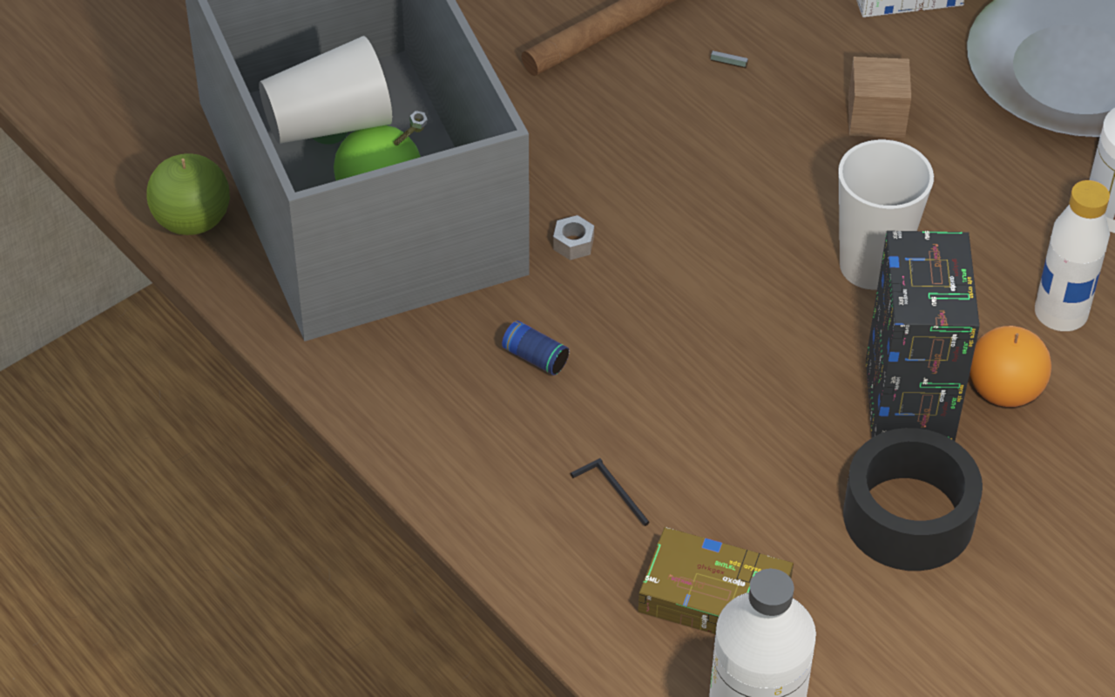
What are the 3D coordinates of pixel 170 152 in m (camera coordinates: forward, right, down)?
(2.207, -0.342, -0.173)

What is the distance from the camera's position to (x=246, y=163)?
2.092 m

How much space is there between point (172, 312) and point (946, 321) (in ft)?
4.608

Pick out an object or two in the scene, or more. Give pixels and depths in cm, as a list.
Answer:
- battery (536, 348): 203.6 cm

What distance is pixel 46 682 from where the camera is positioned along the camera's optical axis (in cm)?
271.9

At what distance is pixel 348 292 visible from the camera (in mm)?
2045

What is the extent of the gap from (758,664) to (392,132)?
62.7cm

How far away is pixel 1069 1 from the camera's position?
232.2cm

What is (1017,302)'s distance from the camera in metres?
2.103

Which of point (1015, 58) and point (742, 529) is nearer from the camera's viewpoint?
point (742, 529)

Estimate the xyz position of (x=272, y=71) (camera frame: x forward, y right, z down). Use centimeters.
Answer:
(224.2, -25.6, -24.9)

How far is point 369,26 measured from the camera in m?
2.247

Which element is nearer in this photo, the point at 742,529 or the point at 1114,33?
the point at 742,529

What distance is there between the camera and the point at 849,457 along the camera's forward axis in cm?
199.7

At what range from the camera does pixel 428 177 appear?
1.980m

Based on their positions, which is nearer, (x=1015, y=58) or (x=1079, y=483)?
(x=1079, y=483)

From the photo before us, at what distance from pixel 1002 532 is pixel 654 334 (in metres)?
0.333

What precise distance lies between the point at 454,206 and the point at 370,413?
0.591 ft
